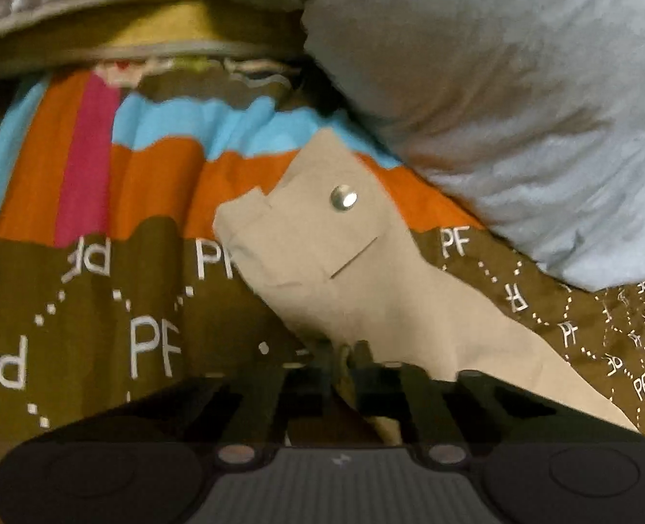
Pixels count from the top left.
- Which is farther from the spot the photo was taken from, the metal snap at pixel column 343, row 198 or the bedspread at pixel column 96, row 294?
- The metal snap.
- please estimate depth for point column 519, row 245
- About 0.296 m.
- Can you tell how far point column 583, row 255 is from the camera?
- About 0.290 m.
